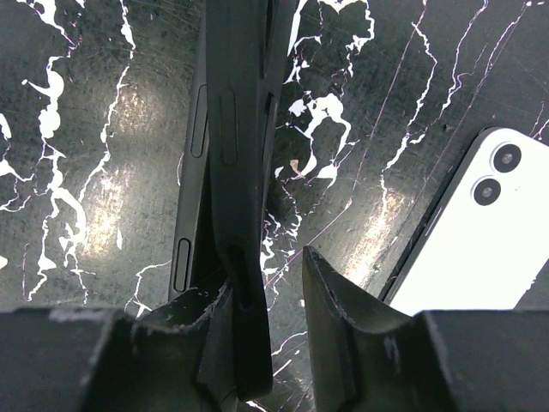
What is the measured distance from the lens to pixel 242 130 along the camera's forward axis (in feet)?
0.236

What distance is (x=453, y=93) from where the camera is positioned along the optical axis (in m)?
0.156

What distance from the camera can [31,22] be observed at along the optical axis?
13.4cm

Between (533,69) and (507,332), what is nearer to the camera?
(507,332)

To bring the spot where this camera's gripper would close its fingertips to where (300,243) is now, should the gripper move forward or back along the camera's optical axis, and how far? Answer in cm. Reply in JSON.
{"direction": "forward", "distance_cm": 2.5}

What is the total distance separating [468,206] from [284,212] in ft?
0.301

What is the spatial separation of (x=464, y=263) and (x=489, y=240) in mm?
17

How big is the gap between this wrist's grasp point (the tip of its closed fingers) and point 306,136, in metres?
0.056

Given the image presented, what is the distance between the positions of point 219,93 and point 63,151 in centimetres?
11.7

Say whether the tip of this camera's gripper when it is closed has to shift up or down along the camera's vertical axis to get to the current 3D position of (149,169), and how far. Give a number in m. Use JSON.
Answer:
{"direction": "up", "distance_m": 0.038}

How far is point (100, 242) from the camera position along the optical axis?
0.165 m

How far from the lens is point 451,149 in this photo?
16.5 cm

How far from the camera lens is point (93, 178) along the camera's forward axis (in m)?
0.155

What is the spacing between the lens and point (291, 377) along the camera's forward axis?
0.202 metres

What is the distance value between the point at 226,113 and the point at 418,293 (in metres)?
0.156

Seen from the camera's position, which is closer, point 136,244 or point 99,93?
point 99,93

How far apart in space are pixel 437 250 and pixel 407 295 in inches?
1.18

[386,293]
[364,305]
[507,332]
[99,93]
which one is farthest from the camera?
[386,293]

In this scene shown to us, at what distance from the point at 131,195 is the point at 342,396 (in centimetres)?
13.3

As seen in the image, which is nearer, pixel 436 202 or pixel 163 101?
pixel 163 101

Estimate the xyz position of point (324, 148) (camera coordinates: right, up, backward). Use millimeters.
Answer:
(22, 29, -160)

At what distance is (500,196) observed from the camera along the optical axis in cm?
16.5

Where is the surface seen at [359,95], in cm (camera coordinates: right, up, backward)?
(3.8, 5.2, -15.3)

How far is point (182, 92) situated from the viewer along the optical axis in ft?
0.481

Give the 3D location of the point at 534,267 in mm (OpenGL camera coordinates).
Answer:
(141, -32, -182)

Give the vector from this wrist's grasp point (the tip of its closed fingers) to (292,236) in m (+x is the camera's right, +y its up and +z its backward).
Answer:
(0.009, 0.006, -0.024)

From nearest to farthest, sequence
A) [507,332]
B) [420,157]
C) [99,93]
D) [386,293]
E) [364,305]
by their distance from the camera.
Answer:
[507,332], [364,305], [99,93], [420,157], [386,293]
